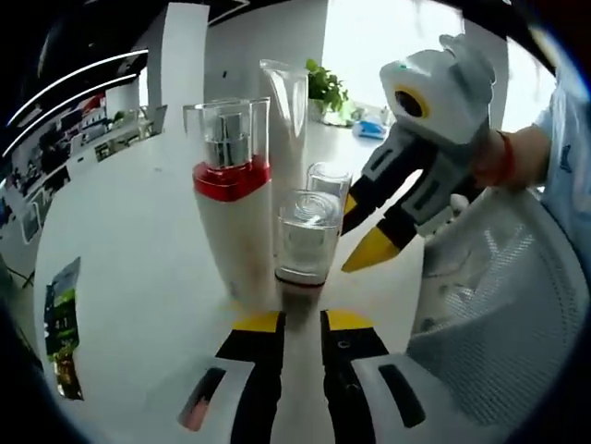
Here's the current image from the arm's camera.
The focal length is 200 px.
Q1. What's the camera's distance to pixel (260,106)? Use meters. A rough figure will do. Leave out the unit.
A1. 0.08

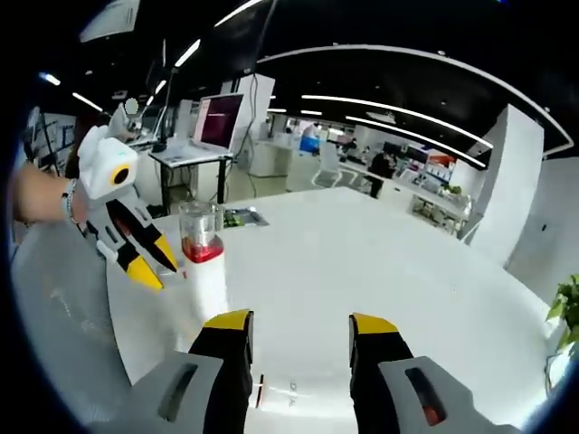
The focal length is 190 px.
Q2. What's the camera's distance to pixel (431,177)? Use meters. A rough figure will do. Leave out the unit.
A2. 3.65

